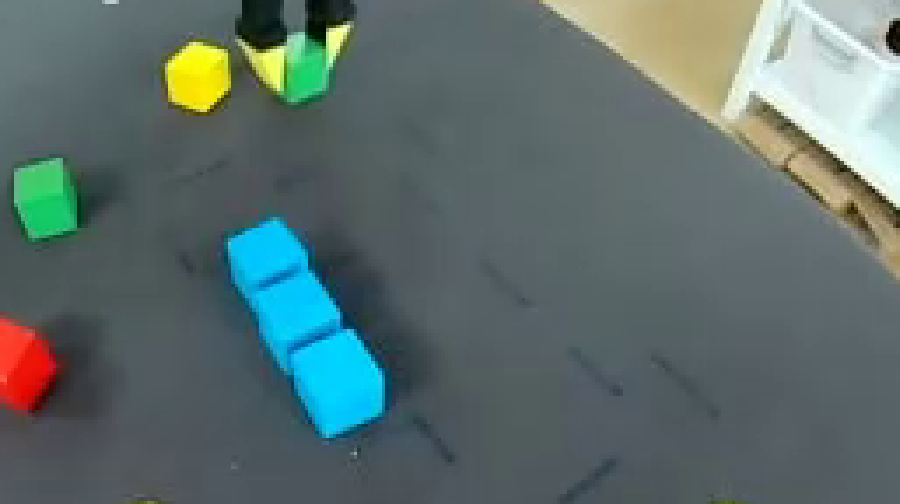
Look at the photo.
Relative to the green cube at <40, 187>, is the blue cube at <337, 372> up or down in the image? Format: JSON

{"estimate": "down"}

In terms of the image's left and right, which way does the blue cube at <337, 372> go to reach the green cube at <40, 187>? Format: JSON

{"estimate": "left"}

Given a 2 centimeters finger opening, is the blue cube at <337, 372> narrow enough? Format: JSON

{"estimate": false}

